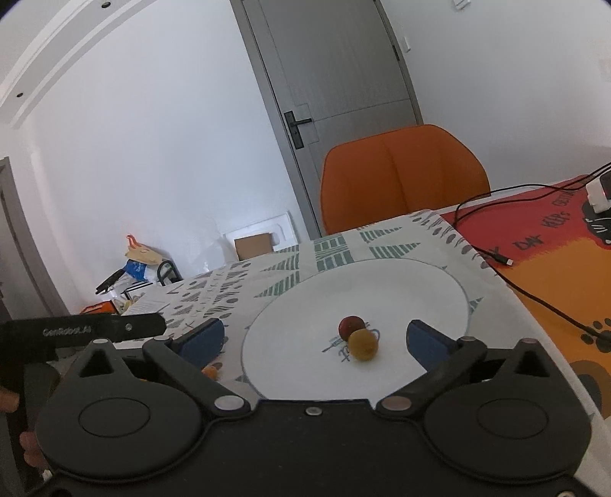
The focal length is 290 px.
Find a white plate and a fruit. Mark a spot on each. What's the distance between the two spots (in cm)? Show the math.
White plate: at (285, 363), depth ~ 25.4 cm
Fruit: at (351, 323), depth ~ 26.1 cm
Offset across the image ~ 7.2 cm
Depth offset = 26.1 - 25.4 = 0.7 cm
Straight-line distance = sqrt(offset across the image**2 + depth offset**2) = sqrt(7.2**2 + 0.7**2) = 7.2 cm
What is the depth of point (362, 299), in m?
0.312
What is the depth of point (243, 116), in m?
1.565
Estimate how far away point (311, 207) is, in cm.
176.9
